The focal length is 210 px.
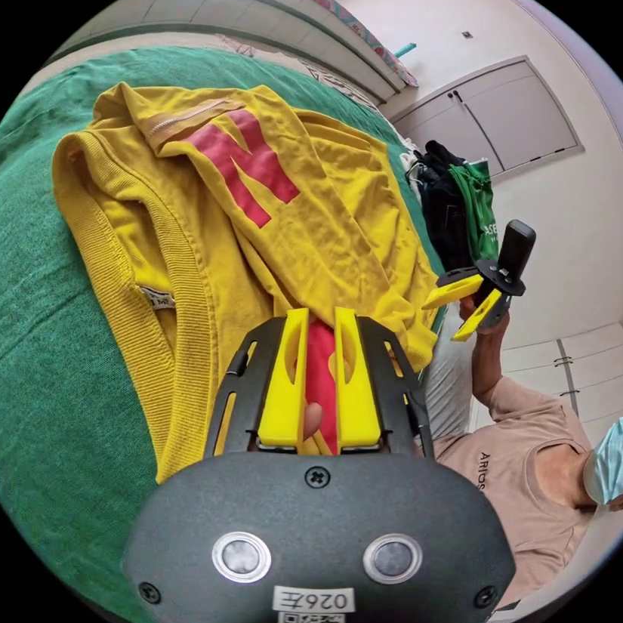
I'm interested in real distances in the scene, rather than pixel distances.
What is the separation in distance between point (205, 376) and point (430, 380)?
485 mm

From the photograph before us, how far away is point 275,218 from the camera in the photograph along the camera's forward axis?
17.2cm

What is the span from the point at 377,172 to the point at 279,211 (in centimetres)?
29.1

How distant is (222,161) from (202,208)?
4.2cm

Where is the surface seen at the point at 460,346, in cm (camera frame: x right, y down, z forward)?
(35.1, 8.3, 42.3)

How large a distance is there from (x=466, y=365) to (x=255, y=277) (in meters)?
0.506

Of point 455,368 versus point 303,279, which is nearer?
point 303,279

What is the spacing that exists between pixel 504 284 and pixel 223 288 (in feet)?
0.978

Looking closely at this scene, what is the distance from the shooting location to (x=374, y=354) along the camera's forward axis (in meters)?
0.091

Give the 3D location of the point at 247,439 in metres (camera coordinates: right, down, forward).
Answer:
(-0.022, 0.041, 0.061)

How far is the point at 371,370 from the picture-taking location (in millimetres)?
84

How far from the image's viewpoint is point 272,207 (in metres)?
0.172

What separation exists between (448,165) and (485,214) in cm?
21.8

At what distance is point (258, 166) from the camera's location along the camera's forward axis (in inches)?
6.57

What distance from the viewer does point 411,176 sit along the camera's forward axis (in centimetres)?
56.6

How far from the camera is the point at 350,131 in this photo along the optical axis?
1.103 feet

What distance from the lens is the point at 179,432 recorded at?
9.8 cm

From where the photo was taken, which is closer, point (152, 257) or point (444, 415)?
point (152, 257)

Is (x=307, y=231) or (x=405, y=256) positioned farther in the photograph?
(x=405, y=256)

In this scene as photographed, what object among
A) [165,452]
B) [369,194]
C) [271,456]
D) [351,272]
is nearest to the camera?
[271,456]

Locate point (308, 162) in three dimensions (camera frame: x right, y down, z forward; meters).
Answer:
(-0.005, -0.165, 0.203)

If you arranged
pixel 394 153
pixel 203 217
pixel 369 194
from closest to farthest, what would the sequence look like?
1. pixel 203 217
2. pixel 369 194
3. pixel 394 153

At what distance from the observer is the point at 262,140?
169mm
